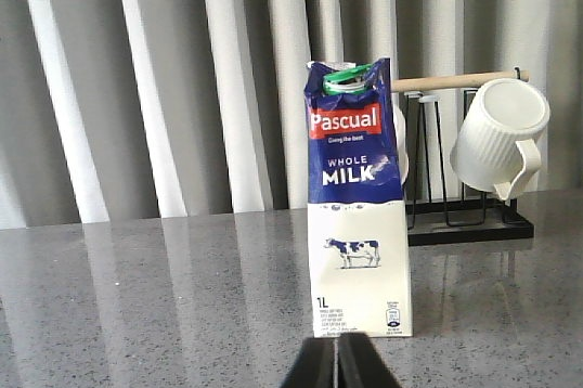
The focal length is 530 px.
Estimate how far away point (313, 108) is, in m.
0.347
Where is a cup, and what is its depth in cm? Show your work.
Position in the image: (494, 157)
Endpoints: (482, 190), (527, 85)
Apparent span = sqrt((527 - 482)**2 + (190 - 85)**2) = 114 px
Actual span ~ 11.7 cm
Distance from the camera = focal length * actual span / apparent span = 530 * 11.7 / 114 = 54.4 cm
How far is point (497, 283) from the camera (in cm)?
48.3
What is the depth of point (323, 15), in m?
0.706
